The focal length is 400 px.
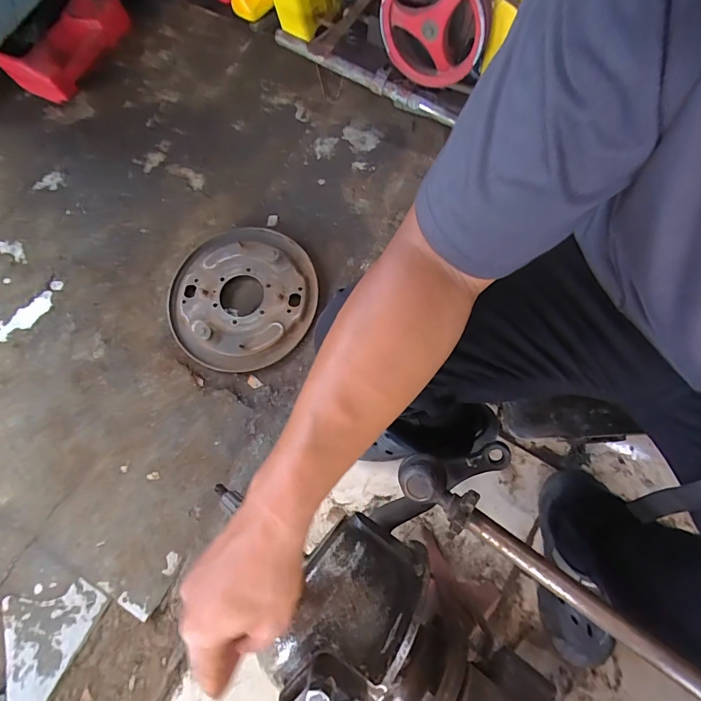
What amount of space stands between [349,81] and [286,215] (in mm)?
276

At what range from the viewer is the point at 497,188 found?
22.2 centimetres

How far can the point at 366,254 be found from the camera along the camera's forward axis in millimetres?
783

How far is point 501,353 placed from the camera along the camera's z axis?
1.202ft

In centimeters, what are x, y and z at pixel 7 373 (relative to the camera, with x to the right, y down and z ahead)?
(-67.8, 4.5, 78.9)

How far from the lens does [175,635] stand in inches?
26.75

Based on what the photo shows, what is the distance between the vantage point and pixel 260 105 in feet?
2.909

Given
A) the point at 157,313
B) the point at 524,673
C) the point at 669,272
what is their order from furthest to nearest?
1. the point at 157,313
2. the point at 524,673
3. the point at 669,272

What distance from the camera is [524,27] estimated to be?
0.191 m

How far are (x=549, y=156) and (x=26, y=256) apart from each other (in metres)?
1.027

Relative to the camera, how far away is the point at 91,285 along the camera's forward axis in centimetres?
83.7

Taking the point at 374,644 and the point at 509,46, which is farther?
the point at 374,644

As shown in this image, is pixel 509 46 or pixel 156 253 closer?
pixel 509 46

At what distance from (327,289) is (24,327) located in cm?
62.7

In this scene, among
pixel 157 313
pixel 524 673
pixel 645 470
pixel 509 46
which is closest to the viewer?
pixel 509 46

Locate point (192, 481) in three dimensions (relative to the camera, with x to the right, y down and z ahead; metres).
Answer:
(-0.289, 0.240, 0.729)

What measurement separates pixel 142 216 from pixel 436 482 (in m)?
0.829

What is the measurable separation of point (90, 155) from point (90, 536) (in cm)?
80.3

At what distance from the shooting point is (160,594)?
0.682 meters

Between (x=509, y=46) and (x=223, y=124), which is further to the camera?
(x=223, y=124)

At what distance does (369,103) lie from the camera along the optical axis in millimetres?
819

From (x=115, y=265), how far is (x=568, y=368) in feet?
2.838

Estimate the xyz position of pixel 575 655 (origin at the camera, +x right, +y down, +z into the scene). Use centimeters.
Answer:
(33.3, 45.3, 59.2)
